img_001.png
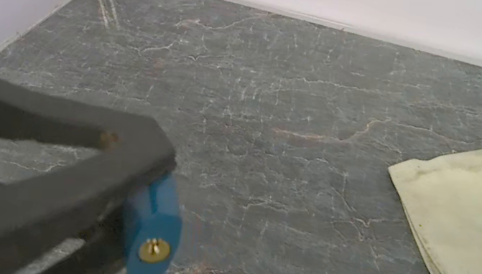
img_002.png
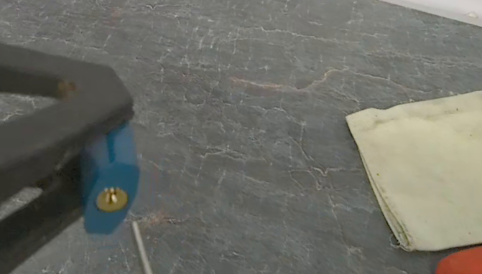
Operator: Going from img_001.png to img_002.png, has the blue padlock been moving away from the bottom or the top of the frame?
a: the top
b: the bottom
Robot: b
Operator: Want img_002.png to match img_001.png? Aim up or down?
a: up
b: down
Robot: a
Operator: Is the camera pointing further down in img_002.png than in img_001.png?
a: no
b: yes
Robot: b
